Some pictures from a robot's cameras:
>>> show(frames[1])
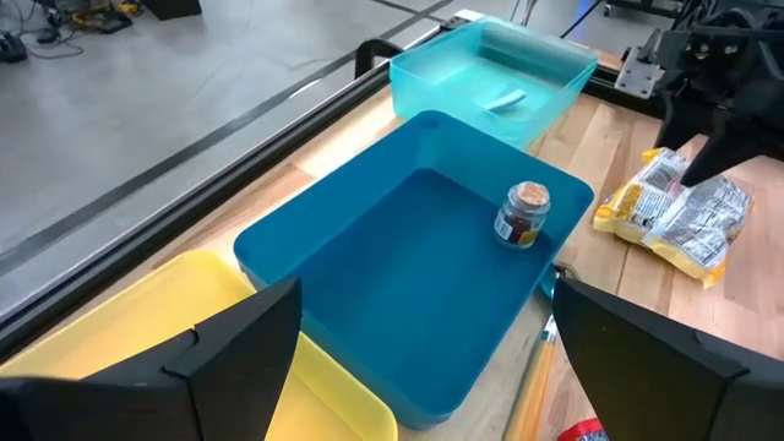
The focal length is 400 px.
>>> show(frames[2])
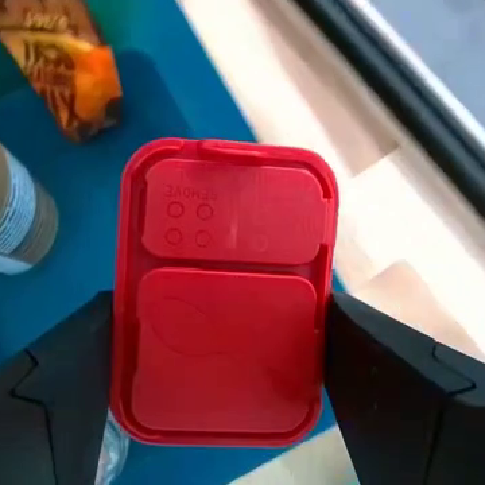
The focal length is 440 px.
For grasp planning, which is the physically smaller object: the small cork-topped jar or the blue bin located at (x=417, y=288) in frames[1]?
small cork-topped jar
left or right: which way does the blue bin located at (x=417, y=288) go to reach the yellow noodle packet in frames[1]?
right
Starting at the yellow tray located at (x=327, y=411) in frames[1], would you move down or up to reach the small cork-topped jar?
up
